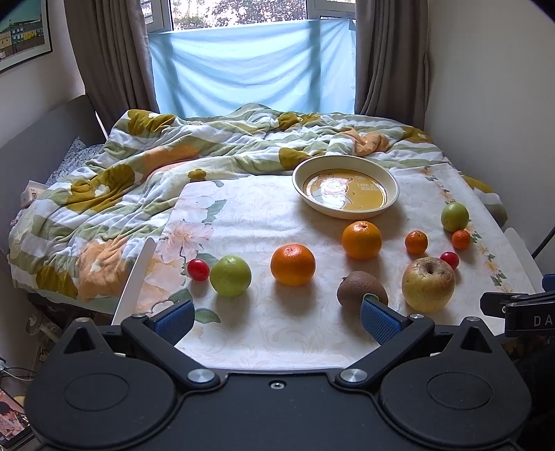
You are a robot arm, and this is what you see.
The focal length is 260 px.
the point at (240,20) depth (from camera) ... 1.106 meters
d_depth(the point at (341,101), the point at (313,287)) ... 1.169 meters
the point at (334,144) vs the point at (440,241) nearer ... The point at (440,241)
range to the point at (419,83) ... 1.142 meters
